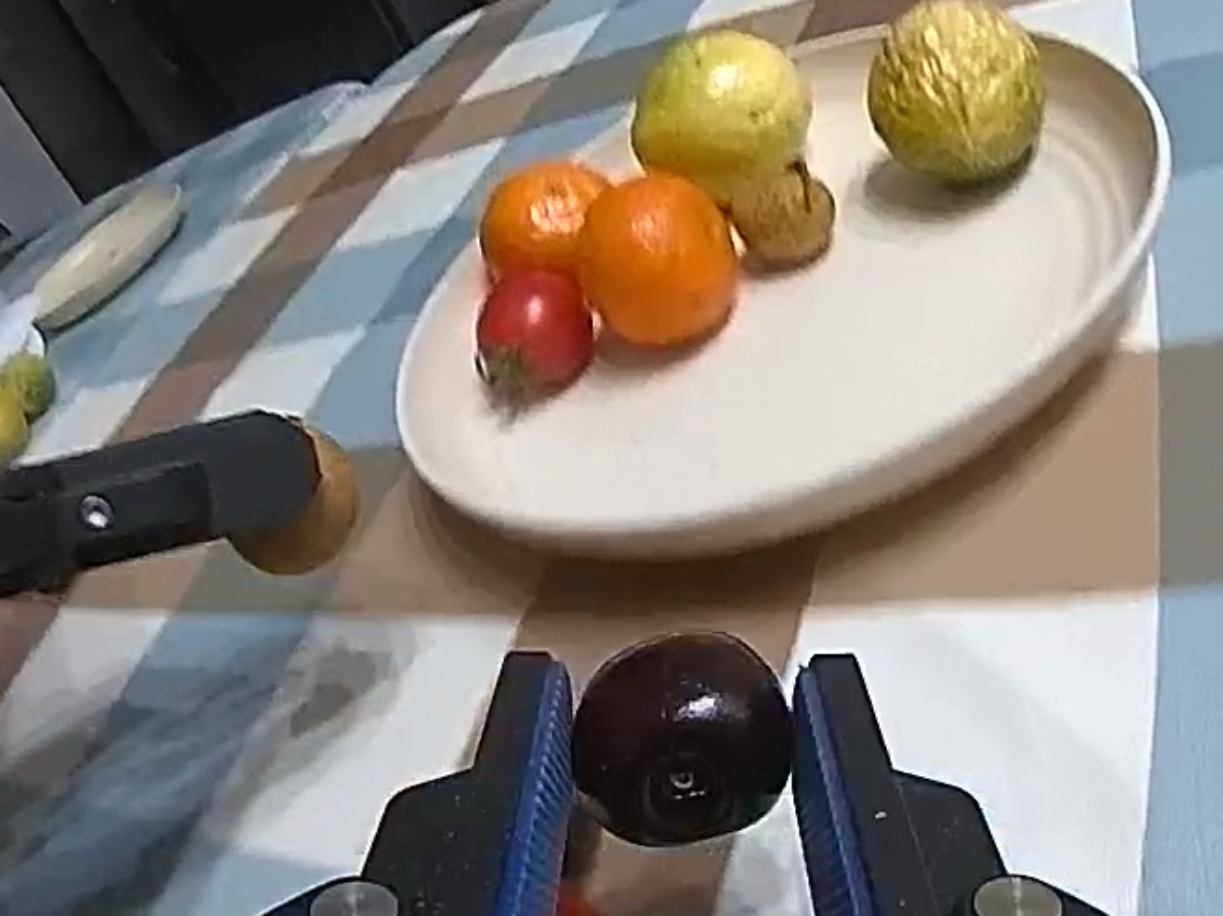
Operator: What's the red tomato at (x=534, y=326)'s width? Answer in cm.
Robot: Approx. 3.2 cm.
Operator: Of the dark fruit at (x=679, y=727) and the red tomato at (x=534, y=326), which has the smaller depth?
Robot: The dark fruit.
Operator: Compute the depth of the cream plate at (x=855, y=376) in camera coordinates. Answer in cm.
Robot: Approx. 26.8 cm.
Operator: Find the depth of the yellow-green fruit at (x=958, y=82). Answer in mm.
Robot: Approx. 276 mm.
